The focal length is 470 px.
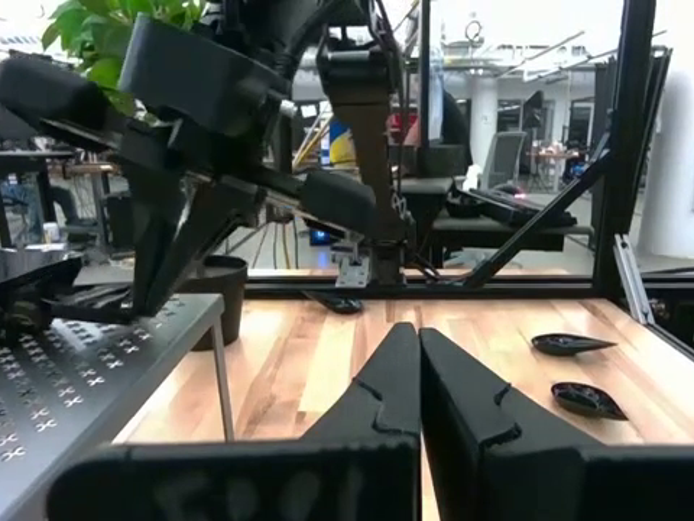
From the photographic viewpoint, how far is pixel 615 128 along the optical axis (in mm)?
703

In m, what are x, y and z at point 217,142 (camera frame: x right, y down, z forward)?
(-0.065, -0.060, 0.245)

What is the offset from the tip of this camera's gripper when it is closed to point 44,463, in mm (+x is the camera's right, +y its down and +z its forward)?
(-125, 52, 63)

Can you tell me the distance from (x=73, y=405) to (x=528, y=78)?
14.207ft

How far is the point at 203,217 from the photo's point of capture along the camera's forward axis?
0.261 m

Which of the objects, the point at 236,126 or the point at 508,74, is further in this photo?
the point at 508,74

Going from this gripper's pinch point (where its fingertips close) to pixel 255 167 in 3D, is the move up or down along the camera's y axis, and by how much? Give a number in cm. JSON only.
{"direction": "up", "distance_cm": 7.1}

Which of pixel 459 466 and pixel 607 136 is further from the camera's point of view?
pixel 607 136

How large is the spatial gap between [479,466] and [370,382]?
0.021 meters

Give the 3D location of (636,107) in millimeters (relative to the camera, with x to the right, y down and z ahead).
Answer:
(446, -235, 686)

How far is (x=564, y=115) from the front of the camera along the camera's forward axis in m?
3.867

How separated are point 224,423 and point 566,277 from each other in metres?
0.656

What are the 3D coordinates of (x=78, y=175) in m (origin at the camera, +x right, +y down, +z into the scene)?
(-2.117, -0.671, 3.854)

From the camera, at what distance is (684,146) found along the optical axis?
3252 millimetres

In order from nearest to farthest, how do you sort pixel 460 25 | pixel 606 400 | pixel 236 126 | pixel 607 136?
pixel 236 126
pixel 606 400
pixel 607 136
pixel 460 25

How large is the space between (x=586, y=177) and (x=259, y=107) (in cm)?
65.6

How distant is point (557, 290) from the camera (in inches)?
29.86

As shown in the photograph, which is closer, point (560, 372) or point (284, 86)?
point (284, 86)

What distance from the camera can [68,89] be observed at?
0.251m

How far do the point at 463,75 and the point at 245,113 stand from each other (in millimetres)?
4029

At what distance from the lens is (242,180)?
26.0 centimetres

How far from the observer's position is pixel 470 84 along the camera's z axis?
3846 millimetres

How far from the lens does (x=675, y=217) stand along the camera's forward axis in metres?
3.371

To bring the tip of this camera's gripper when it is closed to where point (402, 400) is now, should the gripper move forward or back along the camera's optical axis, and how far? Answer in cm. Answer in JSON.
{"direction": "back", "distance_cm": 3.9}

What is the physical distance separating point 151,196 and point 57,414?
0.352ft

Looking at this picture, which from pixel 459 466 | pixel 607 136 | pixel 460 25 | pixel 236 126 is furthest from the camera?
pixel 460 25

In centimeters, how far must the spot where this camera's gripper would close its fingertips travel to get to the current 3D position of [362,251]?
72.1
